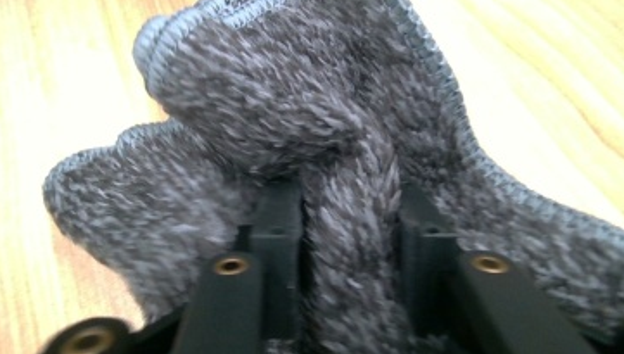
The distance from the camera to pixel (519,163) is 0.127 meters.
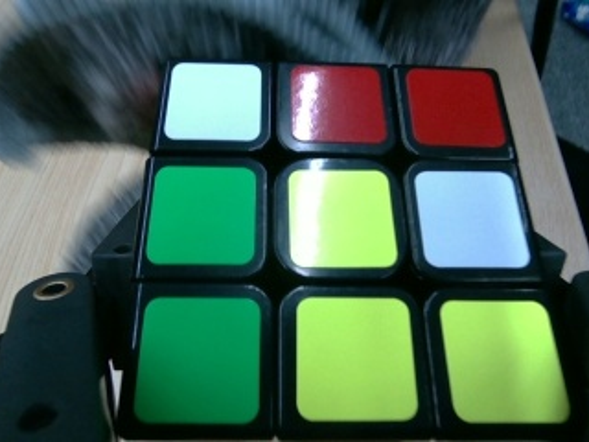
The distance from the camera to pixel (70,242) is 0.222 meters.
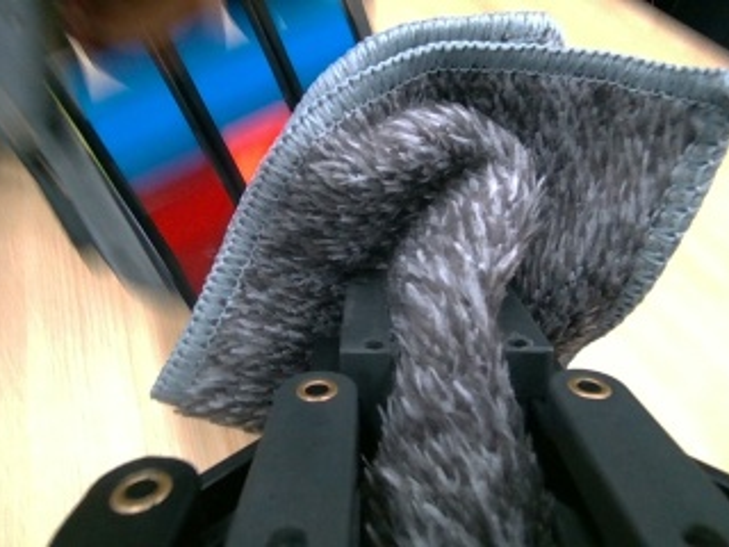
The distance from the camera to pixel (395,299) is 0.082 meters.
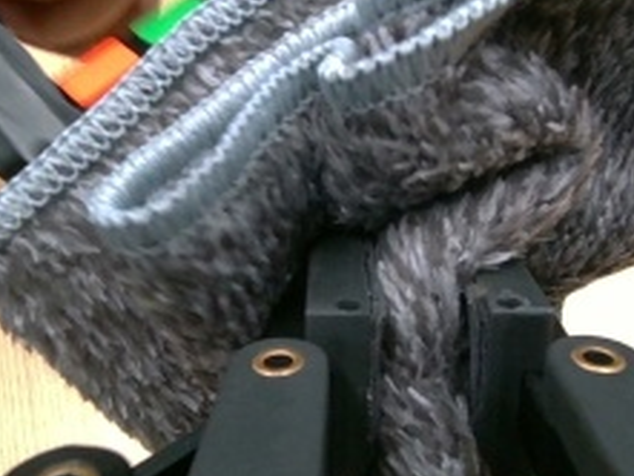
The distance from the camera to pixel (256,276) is 0.082 meters.
